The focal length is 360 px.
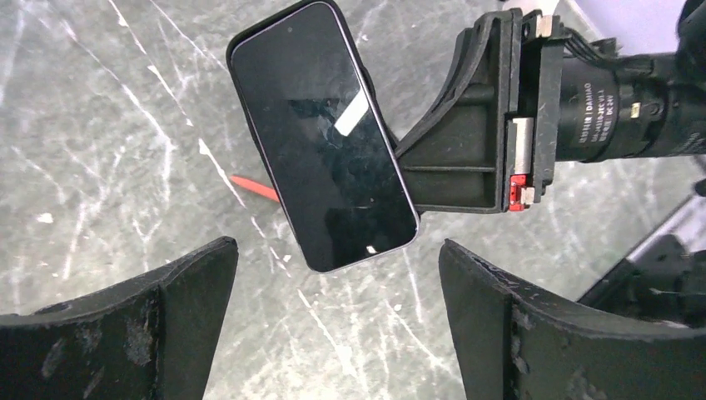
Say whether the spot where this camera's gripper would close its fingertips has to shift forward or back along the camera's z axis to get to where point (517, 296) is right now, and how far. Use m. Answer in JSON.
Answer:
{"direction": "back", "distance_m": 0.063}

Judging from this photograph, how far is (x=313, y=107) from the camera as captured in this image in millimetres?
206

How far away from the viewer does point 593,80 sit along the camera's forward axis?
177mm

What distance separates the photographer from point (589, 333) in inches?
2.18

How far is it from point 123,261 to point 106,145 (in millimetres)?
135

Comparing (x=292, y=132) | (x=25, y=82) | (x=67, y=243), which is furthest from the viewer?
(x=25, y=82)

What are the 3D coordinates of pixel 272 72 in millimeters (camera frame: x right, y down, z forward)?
(-47, -76, 210)

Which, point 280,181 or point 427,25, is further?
point 427,25

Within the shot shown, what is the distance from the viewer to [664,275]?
44.6 centimetres

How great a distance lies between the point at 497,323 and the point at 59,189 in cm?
46.9

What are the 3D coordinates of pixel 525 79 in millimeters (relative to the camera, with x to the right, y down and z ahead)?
(88, -62, 181)

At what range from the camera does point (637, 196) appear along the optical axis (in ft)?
1.692

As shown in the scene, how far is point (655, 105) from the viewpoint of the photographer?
0.177m

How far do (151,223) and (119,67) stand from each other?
0.649 ft

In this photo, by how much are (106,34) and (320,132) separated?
1.311ft

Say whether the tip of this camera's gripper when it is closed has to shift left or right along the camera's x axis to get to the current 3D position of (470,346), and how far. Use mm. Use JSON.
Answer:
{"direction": "right", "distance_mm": 42}

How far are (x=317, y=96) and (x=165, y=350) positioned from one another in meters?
0.153

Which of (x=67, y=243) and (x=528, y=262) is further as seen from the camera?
(x=528, y=262)

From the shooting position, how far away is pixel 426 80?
497 millimetres

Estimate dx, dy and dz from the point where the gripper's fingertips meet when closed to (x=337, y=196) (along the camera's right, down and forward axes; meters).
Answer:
(-0.002, -0.021, 0.058)

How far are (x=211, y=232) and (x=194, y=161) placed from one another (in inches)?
3.46

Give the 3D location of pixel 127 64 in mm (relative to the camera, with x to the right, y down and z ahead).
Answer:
(-272, -167, 431)

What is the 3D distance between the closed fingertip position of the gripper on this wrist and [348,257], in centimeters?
6.1

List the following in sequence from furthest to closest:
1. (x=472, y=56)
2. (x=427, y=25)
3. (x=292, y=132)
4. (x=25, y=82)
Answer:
1. (x=427, y=25)
2. (x=25, y=82)
3. (x=292, y=132)
4. (x=472, y=56)

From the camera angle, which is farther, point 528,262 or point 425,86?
point 425,86

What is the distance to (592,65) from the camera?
0.181 metres

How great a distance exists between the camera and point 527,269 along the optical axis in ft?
1.518
